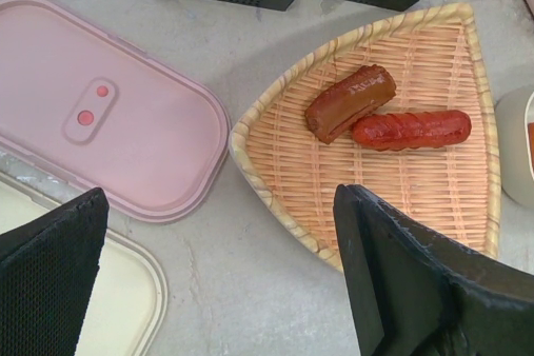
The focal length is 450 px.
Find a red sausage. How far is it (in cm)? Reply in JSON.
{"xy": [414, 130], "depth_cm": 32.8}
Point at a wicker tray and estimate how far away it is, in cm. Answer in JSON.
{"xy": [439, 184], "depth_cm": 35.2}
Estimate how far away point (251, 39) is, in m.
0.343
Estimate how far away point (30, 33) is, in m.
0.302
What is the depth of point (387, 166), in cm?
34.8
